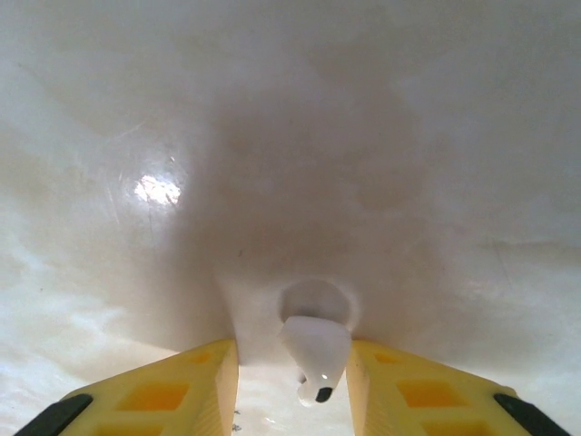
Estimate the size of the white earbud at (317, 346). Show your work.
Actual span: about 1.8 cm
Edge pixels: (308, 317), (332, 391)
Apparent span = sqrt((332 - 308)^2 + (391 - 317)^2) = 78 px
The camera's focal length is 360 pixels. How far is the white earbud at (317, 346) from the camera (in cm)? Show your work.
Distance = focal length * actual span / apparent span = 360 * 1.8 / 78 = 8.3 cm
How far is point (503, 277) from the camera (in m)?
0.08
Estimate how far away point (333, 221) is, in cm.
7.2
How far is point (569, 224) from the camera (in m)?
0.07
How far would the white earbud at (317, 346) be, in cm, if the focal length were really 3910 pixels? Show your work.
Distance = focal length * actual span / apparent span = 3910 * 1.8 / 78 = 90.2 cm
